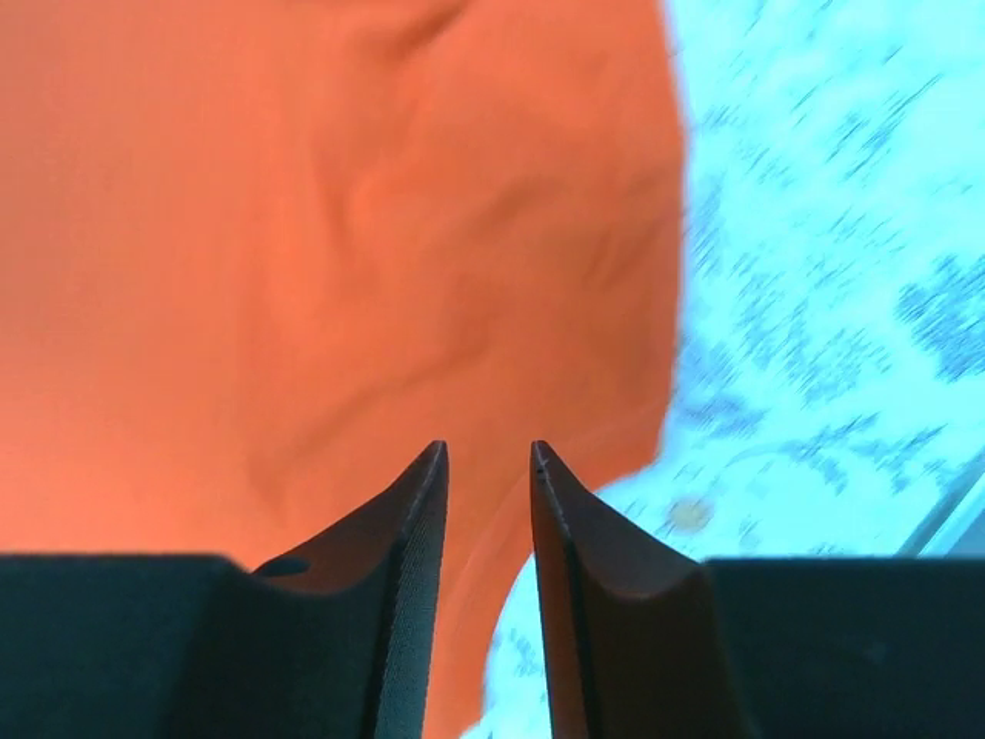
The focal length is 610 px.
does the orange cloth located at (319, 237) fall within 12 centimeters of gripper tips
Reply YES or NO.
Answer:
NO
